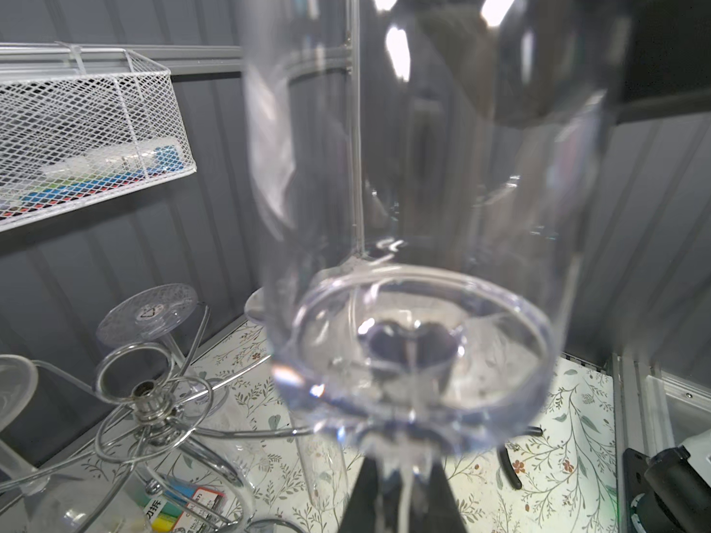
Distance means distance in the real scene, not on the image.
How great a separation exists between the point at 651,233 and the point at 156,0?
0.814 metres

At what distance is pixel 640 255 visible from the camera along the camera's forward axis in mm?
520

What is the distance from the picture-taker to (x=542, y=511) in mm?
421

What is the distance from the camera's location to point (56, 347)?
50.8 cm

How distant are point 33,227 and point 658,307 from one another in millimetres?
960

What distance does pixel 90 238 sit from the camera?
496 millimetres

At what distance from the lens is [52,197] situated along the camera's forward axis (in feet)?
1.144

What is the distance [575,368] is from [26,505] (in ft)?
2.432

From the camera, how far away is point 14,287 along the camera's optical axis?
45.0 cm

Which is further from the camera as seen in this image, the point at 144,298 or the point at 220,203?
the point at 220,203

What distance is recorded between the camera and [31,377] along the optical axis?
0.220 metres

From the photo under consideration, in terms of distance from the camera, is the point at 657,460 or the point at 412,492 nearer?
the point at 412,492

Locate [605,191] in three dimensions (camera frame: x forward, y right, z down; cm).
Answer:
(50.7, 43.3, -12.1)

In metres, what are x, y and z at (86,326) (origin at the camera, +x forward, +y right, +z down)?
(0.530, -0.381, 0.080)

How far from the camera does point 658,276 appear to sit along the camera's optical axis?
51.8 centimetres

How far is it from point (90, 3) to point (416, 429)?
1.830 feet

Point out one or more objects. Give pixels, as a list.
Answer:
- bowl [412,224]

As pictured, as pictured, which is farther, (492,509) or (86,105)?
(492,509)
